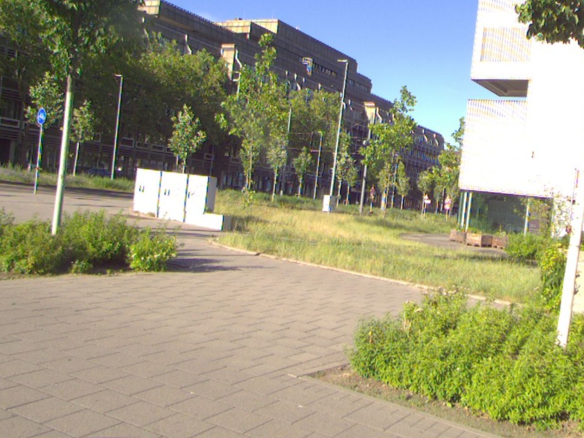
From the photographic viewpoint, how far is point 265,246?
12744 millimetres

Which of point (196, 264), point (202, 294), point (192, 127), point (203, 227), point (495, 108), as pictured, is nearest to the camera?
point (202, 294)

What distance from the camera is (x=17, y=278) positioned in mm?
8024

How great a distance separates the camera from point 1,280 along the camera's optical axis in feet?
25.5

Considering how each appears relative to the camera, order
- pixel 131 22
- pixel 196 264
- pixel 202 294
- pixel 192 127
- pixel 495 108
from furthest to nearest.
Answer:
1. pixel 192 127
2. pixel 495 108
3. pixel 196 264
4. pixel 131 22
5. pixel 202 294

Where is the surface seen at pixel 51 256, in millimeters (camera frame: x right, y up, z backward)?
(-2820, -432, -8221)

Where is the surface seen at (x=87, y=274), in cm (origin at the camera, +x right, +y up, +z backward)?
(-246, -66, -838)

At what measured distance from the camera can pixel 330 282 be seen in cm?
952

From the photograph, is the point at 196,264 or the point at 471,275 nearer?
the point at 196,264

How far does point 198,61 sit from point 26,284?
76548mm

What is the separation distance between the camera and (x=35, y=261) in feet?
26.5

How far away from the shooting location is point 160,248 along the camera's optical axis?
29.8 feet

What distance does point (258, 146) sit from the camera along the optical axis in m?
26.5

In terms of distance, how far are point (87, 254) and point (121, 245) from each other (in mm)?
500

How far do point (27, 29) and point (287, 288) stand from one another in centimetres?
5831

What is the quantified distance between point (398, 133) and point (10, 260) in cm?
3139

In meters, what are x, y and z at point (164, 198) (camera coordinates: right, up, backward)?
(-3.83, 0.61, -20.58)

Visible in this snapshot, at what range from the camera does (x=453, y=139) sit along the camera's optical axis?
47.0 metres

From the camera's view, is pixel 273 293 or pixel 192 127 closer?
pixel 273 293

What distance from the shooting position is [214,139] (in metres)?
81.0

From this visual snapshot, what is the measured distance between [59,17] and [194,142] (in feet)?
113

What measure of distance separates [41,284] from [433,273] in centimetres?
619

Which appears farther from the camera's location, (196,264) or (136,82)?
(136,82)
